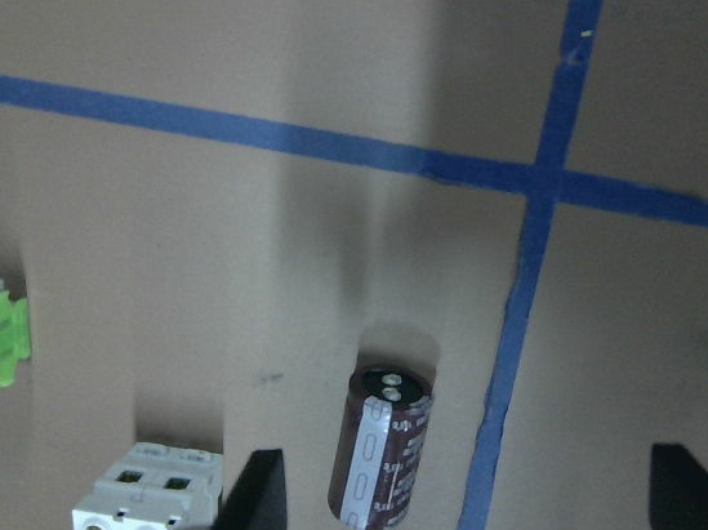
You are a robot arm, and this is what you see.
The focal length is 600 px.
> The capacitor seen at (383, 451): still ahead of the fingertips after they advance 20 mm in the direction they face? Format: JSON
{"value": true}
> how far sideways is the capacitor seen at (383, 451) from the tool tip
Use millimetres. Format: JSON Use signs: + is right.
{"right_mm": -23}
